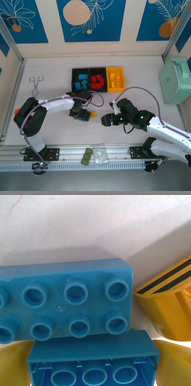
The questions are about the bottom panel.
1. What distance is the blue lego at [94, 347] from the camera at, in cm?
7.8 centimeters
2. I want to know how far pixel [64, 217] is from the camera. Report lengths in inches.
2.8 inches
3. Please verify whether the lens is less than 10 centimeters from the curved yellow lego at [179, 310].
yep
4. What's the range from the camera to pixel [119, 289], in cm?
6.6 centimeters
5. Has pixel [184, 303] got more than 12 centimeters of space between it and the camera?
nope
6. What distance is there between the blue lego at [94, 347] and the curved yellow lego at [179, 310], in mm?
44 millimeters
